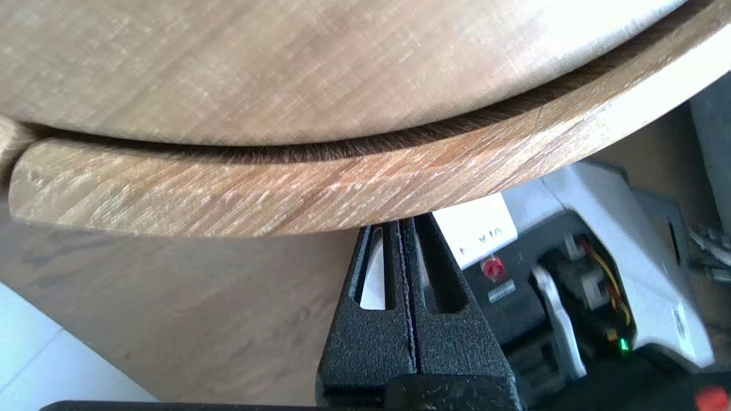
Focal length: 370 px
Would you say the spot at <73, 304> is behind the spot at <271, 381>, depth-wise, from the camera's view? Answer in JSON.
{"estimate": false}
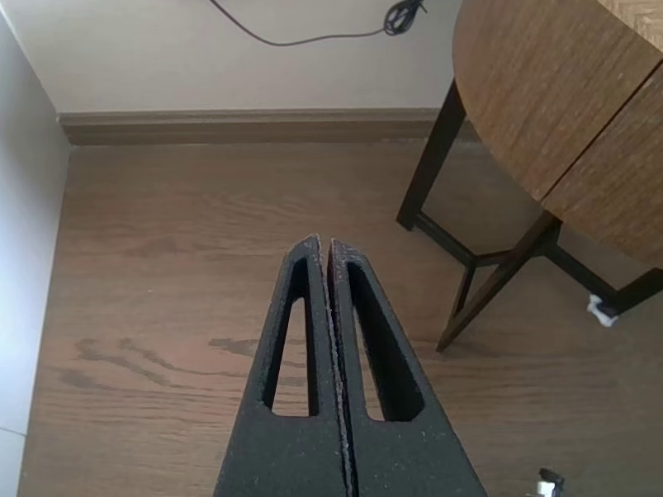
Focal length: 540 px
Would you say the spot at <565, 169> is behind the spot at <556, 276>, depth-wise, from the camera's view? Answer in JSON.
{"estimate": false}
